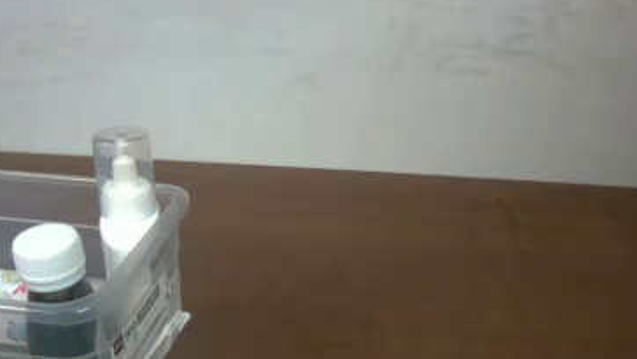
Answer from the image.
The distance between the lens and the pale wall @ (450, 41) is 57.6 cm.
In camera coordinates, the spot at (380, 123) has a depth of 61.8 cm.
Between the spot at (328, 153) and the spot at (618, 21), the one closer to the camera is the spot at (618, 21).
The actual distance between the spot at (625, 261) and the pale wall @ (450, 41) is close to 26.1 cm.
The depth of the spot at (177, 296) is 35.5 cm.
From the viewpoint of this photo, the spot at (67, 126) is 66.0 cm away.
